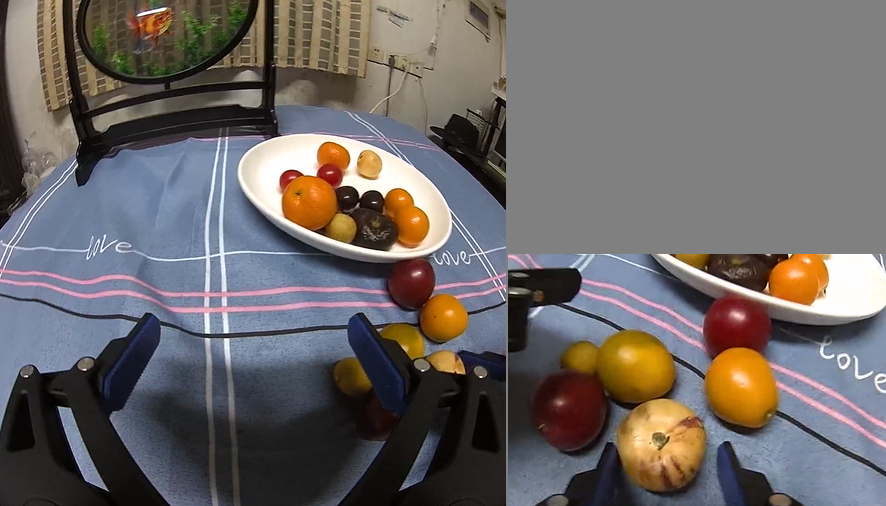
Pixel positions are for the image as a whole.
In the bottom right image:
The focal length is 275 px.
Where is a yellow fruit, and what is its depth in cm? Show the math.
Location: (635, 365)
Edge pixels: (599, 377), (670, 354)
Span in pixels = √((670 - 599)² + (377 - 354)²) = 75 px
Actual span ≈ 3.7 cm
Distance from the camera = focal length · actual span / span in pixels = 275 · 3.7 / 75 = 13.6 cm
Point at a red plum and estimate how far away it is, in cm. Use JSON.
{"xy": [735, 324], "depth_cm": 14.3}
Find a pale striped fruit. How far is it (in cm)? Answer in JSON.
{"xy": [659, 445], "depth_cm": 10.8}
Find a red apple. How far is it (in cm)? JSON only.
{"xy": [568, 409], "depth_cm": 11.2}
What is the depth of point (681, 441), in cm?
10.9
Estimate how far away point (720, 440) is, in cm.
13.6
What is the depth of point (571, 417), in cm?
11.1
